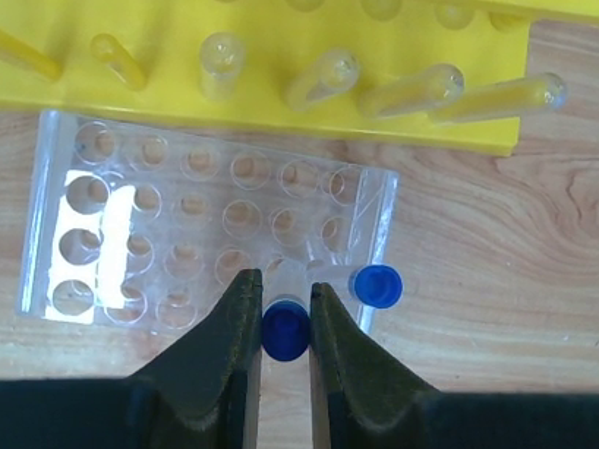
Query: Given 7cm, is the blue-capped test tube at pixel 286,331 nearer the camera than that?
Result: no
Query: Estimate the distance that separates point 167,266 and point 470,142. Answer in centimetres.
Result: roughly 14cm
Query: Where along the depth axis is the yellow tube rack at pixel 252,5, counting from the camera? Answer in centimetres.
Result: roughly 22cm
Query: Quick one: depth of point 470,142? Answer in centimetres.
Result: roughly 25cm
